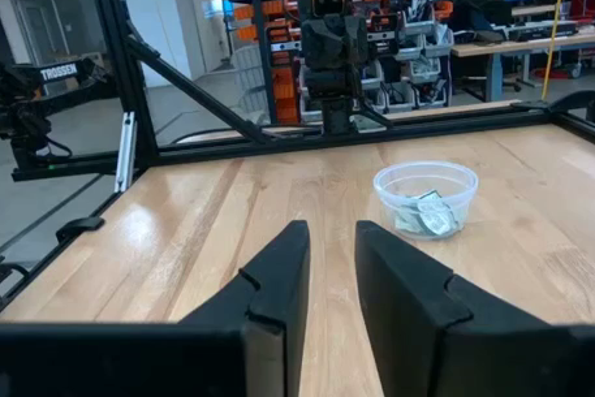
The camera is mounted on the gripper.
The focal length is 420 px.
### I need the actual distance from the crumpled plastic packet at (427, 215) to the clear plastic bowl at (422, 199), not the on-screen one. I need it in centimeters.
1.6 centimetres

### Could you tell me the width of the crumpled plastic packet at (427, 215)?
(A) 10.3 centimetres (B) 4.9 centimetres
(B)

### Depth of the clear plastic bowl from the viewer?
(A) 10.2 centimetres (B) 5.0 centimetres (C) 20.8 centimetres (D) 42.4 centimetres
(D)

